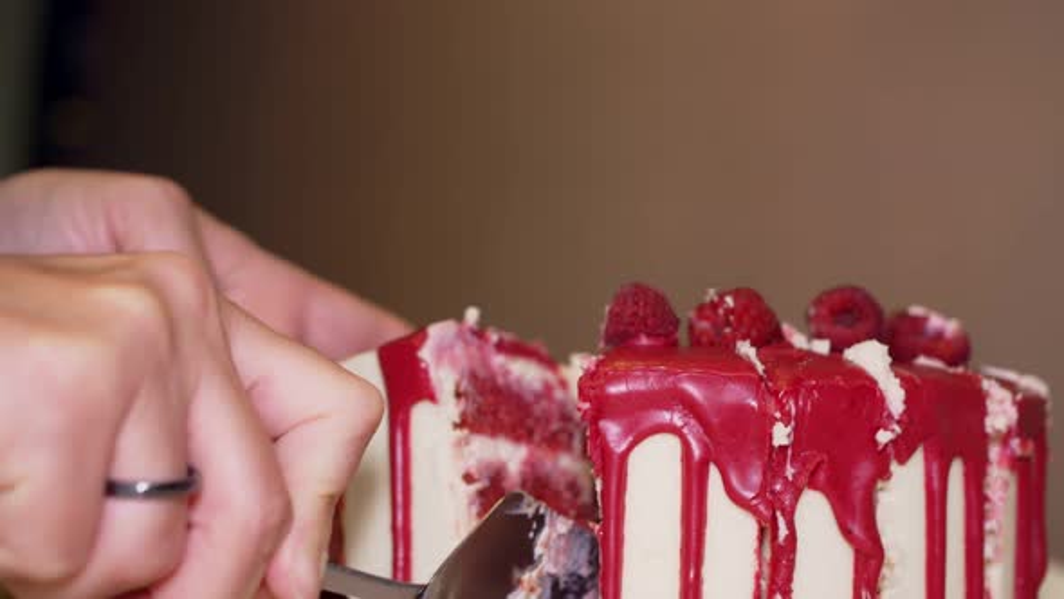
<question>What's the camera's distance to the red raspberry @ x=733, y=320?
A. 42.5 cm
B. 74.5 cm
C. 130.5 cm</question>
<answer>A.</answer>
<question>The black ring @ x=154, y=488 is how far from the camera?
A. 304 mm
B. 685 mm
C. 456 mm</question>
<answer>A.</answer>
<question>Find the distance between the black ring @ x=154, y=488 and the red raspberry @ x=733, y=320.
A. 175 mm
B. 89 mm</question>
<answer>A.</answer>
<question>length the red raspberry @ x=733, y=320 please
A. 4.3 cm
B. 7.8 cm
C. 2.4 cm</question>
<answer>C.</answer>
